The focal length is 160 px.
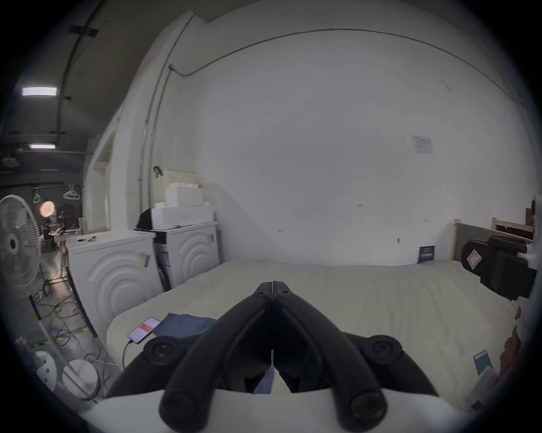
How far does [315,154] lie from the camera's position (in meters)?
1.206

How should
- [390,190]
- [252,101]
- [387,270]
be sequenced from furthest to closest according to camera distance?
[252,101] > [390,190] > [387,270]

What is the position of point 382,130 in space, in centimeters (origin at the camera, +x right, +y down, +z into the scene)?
(90.3, -70.9, 97.7)

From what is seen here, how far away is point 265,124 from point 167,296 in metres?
1.532

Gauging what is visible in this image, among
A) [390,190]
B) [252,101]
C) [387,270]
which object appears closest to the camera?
[387,270]

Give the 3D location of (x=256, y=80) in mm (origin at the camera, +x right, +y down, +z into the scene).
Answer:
(-155, -1469, 1316)

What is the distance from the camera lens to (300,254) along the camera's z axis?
4.274 feet

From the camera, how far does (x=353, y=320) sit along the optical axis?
503 millimetres

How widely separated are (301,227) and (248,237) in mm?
499

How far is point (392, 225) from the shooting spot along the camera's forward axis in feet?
3.362

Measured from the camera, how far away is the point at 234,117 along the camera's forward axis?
1432 millimetres

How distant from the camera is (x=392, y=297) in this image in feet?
1.898

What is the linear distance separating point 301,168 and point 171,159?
1702 millimetres

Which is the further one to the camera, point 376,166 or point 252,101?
point 252,101

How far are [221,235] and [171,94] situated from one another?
2.153 meters

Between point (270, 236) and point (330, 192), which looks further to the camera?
point (270, 236)

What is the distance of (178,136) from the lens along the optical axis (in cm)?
172.8

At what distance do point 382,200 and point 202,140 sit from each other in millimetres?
1886

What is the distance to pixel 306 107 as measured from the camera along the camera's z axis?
1.186 meters

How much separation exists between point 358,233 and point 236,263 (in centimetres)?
100.1

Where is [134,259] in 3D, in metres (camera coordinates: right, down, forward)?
(-0.768, 0.240, 0.671)

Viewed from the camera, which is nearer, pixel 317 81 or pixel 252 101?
pixel 317 81

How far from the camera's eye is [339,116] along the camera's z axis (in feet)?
3.601
